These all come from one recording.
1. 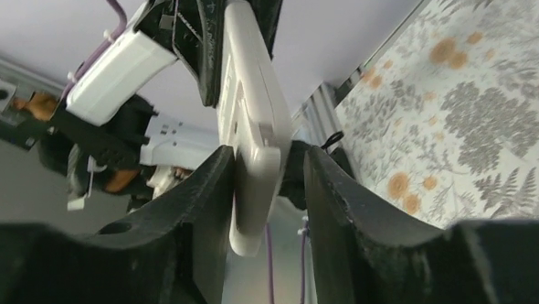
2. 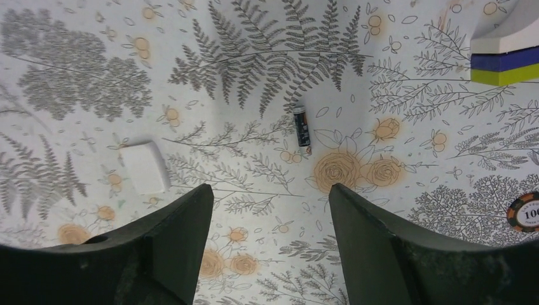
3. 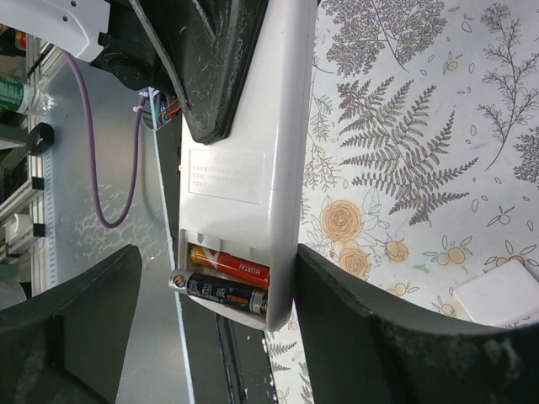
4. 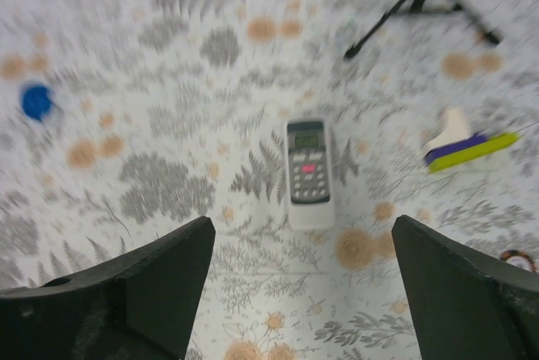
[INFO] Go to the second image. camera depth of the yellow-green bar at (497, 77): 7.1 in
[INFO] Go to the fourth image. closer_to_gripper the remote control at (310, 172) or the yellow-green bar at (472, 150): The remote control
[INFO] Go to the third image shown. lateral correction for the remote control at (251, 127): Right
